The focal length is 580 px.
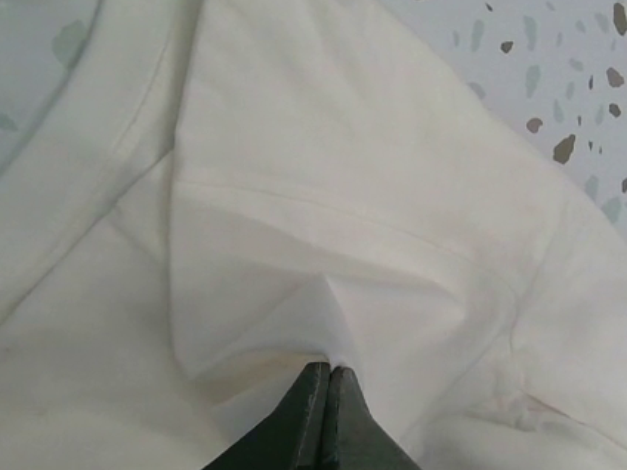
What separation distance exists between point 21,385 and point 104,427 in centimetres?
3.4

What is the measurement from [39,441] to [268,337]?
0.295ft

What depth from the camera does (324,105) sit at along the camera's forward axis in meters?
0.25

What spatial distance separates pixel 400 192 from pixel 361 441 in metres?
0.20

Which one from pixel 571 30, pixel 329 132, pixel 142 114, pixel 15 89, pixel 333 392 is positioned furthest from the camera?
pixel 571 30

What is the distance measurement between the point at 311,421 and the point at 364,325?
0.530 ft

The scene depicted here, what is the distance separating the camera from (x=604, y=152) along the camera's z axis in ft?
1.22

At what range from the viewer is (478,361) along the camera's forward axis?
0.31m

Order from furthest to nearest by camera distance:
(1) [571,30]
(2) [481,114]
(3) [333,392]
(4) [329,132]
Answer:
1. (1) [571,30]
2. (2) [481,114]
3. (4) [329,132]
4. (3) [333,392]

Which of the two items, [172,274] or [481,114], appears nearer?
[172,274]

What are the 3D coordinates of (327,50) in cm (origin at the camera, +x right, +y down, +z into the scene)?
(0.6, -7.7, 24.9)

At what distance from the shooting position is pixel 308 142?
25.1 cm

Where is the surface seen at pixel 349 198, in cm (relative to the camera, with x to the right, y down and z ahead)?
(1.7, -1.6, 26.3)

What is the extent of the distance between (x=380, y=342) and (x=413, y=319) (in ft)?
0.07

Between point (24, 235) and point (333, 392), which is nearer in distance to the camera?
point (333, 392)

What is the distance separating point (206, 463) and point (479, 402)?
0.16m

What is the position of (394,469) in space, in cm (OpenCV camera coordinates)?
(1.1, 3.3, 7.9)

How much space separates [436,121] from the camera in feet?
0.93

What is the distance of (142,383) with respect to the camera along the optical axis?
8.90 inches

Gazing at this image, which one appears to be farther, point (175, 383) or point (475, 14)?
point (475, 14)

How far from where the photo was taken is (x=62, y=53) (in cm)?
21.1

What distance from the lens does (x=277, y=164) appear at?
0.24 m

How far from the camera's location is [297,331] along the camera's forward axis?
0.23 meters
